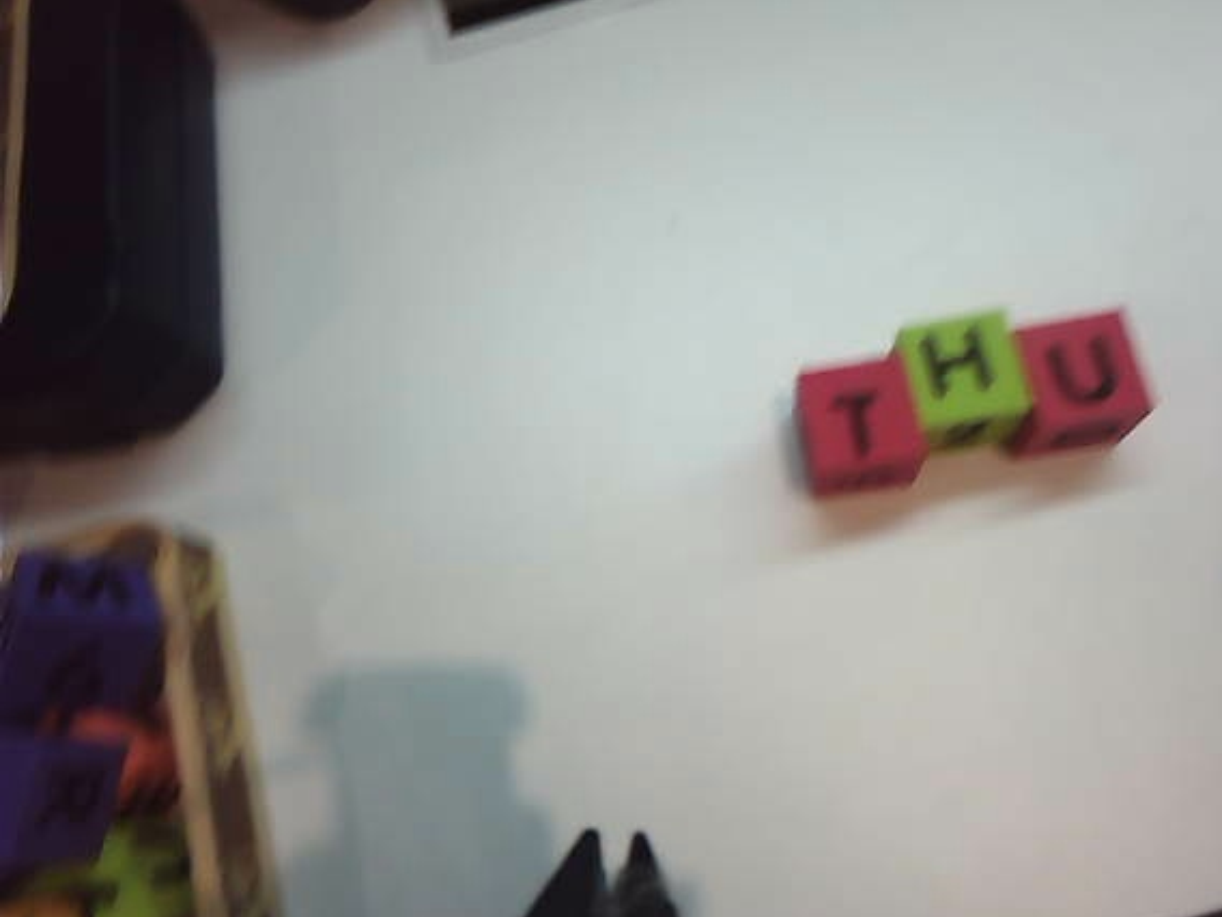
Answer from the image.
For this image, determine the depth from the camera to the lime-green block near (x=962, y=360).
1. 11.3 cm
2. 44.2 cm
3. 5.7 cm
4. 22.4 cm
2
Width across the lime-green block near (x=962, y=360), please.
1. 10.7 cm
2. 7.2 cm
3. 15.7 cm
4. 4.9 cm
4
